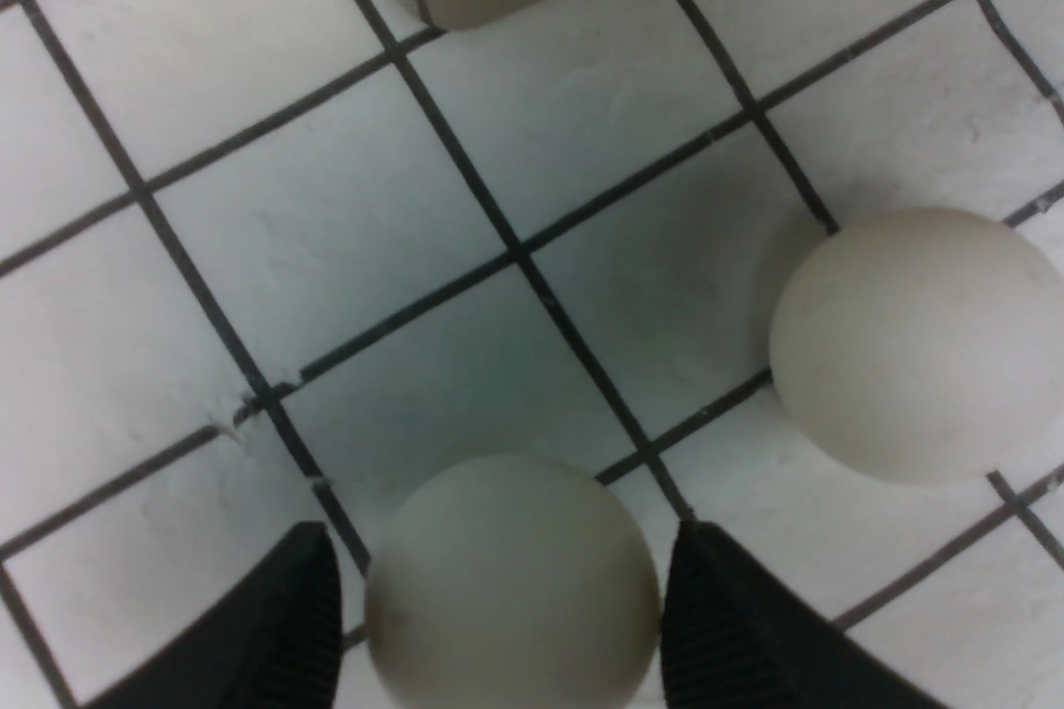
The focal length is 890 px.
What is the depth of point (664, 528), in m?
0.14
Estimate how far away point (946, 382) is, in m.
0.12
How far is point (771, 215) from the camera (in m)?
0.15
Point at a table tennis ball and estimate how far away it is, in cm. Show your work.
Position in the image: (926, 323)
Opposite edges: (924, 209), (924, 483)
Size in pixels = 483 - 209 = 274 px
Physical size ≈ 3.8 cm
Depth = focal length · physical size / size in pixels = 890 · 3.8 / 274 = 12.3 cm
